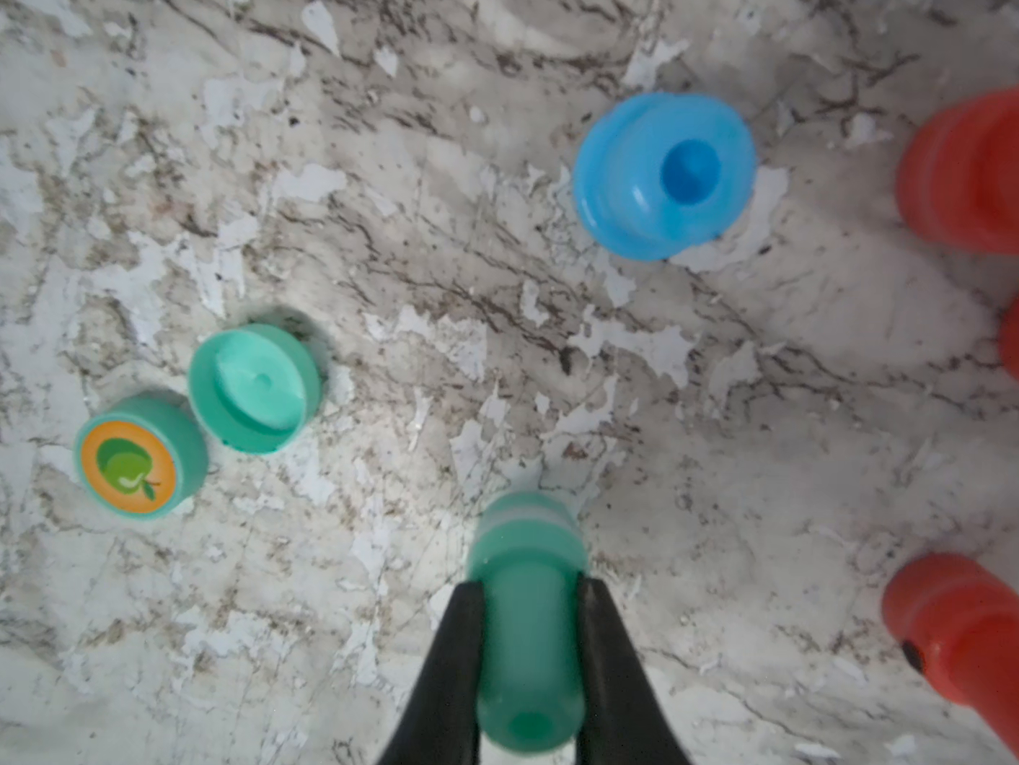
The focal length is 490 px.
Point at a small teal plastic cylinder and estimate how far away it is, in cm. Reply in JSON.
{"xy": [530, 630], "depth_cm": 7.8}
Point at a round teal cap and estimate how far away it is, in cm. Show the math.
Position in the image: (251, 377)
Endpoints: (211, 432), (294, 337)
Size in the image = √((294 - 211)² + (432 - 337)²) = 126 px
Physical size ≈ 2.9 cm
Depth = focal length · physical size / size in the image = 490 · 2.9 / 126 = 11.3 cm
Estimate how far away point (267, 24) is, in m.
0.09
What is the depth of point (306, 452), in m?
0.12
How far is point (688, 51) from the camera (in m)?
0.09
